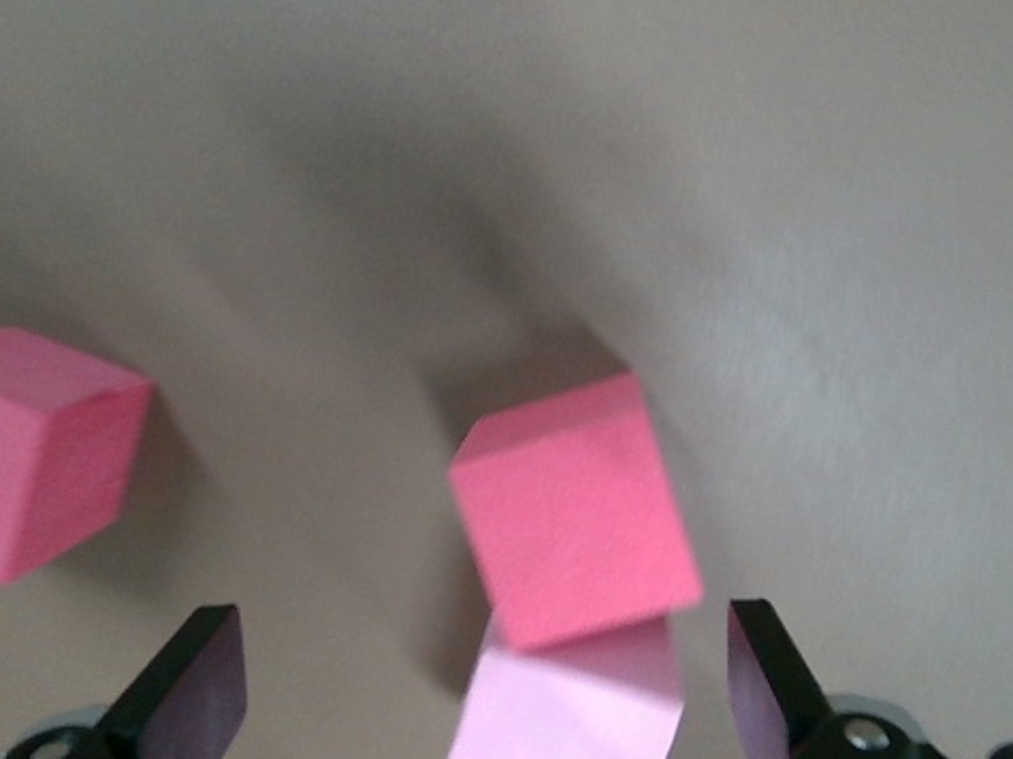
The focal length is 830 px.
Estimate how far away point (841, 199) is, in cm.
28.0
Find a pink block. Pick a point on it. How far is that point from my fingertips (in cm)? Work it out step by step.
Where the fingertips would meet: at (487, 612), depth ≈ 16.4 cm
Pink block: at (564, 491), depth ≈ 23.9 cm
Forward = object depth - fingertip depth = 23.9 - 16.4 = 7.5 cm
Right of the fingertips ≈ 1.7 cm
Down from the fingertips ≈ -0.8 cm
Total distance = sqrt(forward^2 + right^2 + down^2) = sqrt(7.5^2 + 1.7^2 + (-0.8)^2) = 7.7 cm
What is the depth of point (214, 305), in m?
0.303
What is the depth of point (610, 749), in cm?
24.5
